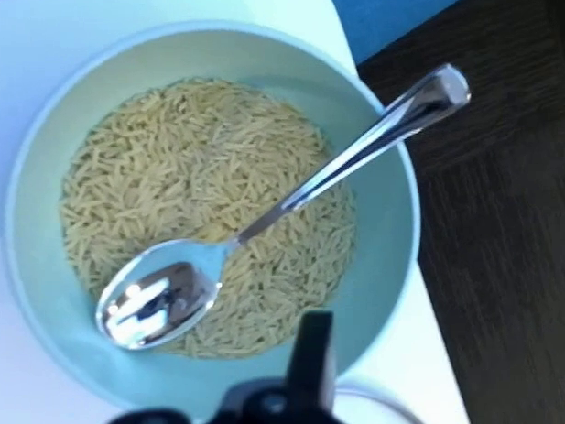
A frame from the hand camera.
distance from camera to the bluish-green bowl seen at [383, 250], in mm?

about 290mm

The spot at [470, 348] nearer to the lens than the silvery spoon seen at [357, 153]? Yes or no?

no

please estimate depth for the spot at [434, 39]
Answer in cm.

about 102.1cm

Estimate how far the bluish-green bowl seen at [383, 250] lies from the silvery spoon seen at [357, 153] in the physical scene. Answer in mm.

about 57mm

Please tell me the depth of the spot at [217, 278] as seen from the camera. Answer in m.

about 0.286m

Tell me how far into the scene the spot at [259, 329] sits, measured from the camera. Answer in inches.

about 11.8in

